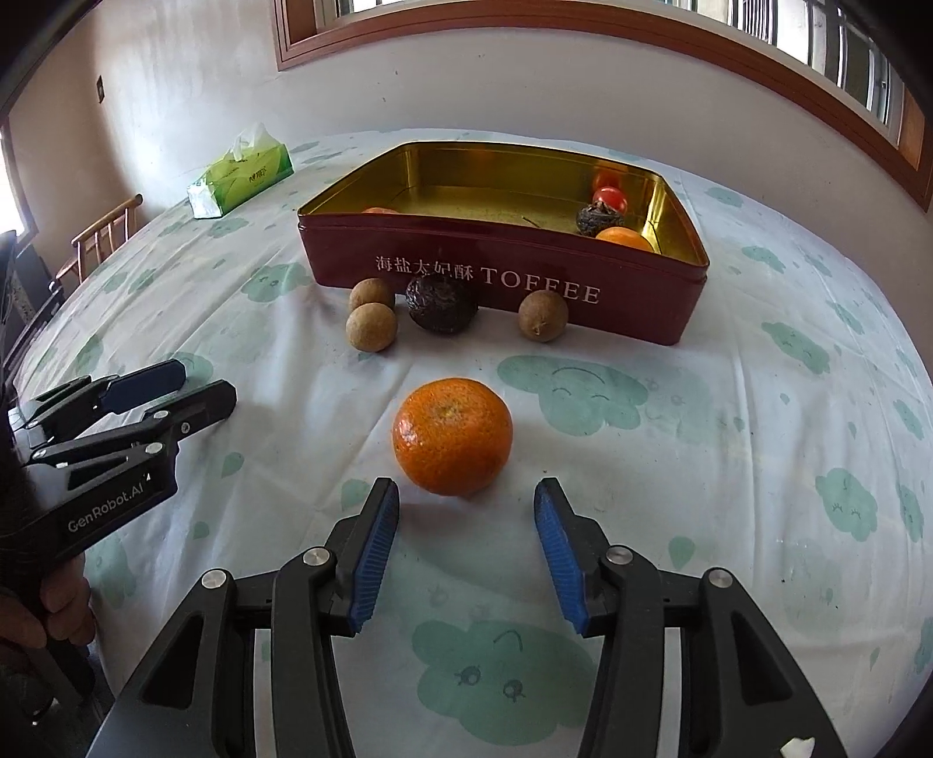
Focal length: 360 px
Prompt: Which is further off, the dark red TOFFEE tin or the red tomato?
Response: The red tomato.

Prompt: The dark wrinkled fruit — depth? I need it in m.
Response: ~0.165 m.

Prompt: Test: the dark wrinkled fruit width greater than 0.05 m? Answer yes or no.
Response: No.

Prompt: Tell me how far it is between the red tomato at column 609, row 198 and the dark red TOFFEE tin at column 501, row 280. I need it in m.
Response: ~0.157 m.

